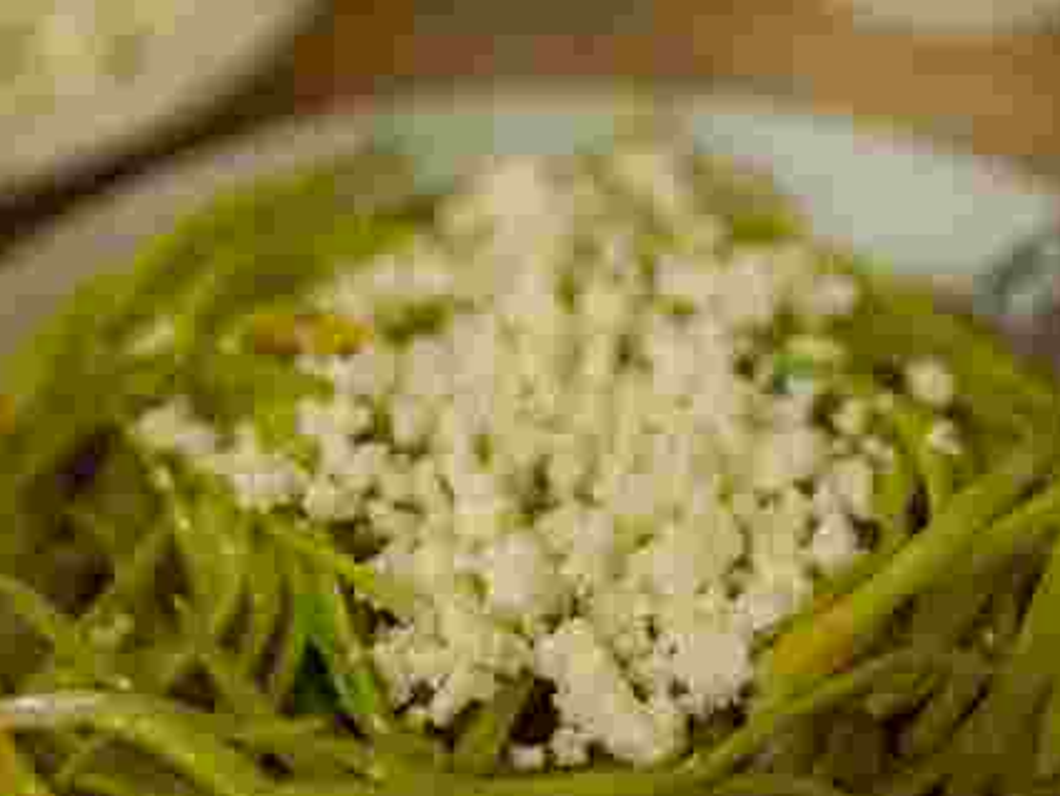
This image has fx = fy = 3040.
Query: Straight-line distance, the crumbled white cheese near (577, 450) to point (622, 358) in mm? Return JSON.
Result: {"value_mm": 25}
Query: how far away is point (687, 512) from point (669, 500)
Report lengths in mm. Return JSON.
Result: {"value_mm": 3}
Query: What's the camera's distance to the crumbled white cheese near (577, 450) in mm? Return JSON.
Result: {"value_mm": 415}
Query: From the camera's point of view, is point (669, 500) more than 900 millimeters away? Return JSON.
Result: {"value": false}
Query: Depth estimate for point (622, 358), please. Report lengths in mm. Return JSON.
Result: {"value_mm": 436}
